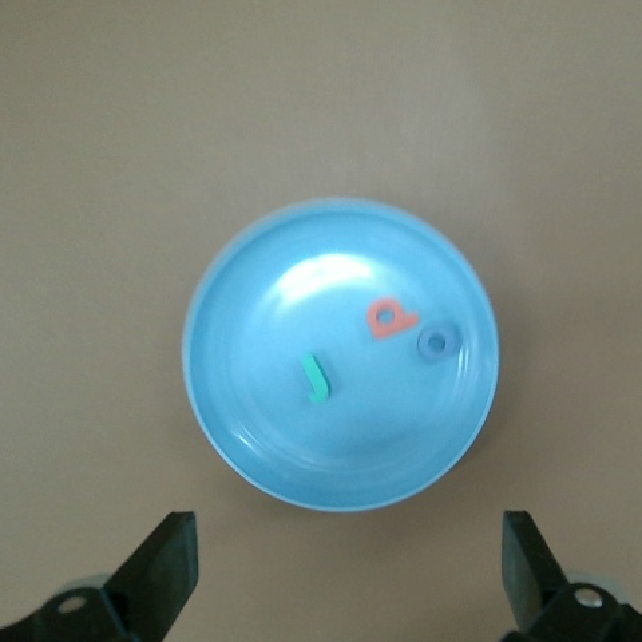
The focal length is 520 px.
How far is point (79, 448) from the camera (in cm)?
35.3
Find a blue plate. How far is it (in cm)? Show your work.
Pixel: (343, 340)
Endpoints: (183, 355), (498, 355)
Span in pixels = 498 - 183 = 315 px
Physical span: about 19.7 cm
Distance = focal length * physical span / span in pixels = 520 * 19.7 / 315 = 32.5 cm
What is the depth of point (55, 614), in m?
0.100
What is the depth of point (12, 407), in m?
0.348
